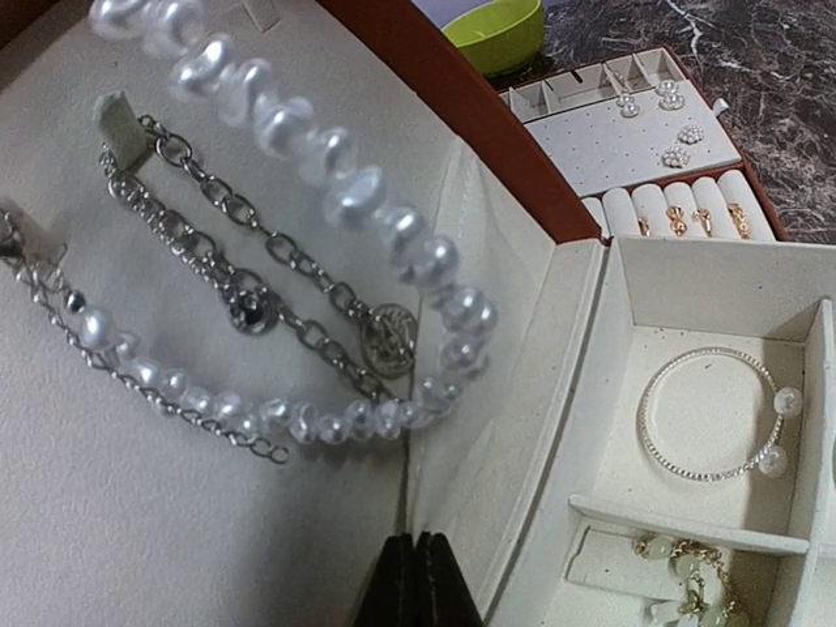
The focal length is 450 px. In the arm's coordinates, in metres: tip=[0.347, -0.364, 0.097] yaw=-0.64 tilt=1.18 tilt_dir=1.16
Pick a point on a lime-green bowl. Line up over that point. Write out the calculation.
Lime-green bowl: pixel (498, 35)
Where the gripper would land: (520, 578)
Gap right in the image ≈ 0.071 m (measured parallel to the ground, though from here the point appears left of the landing spot)
Gap up in the image ≈ 0.375 m
Image right, in the arm's axes = (cos(yaw), sin(yaw)) = (cos(-0.64), sin(-0.64)) = (0.802, -0.597)
Image up, in the arm's axes = (-sin(yaw), cos(yaw)) = (0.597, 0.802)
Move = gap right × image right + gap up × image up = 0.071 × (0.802, -0.597) + 0.375 × (0.597, 0.802) = (0.281, 0.258) m
Goal = tip + move = (0.347, -0.364) + (0.281, 0.258) = (0.628, -0.106) m
Length of the move = √(0.281² + 0.258²) = 0.381 m
Lined up before the move (within 0.02 m)? 0.381 ≥ 0.02, so no
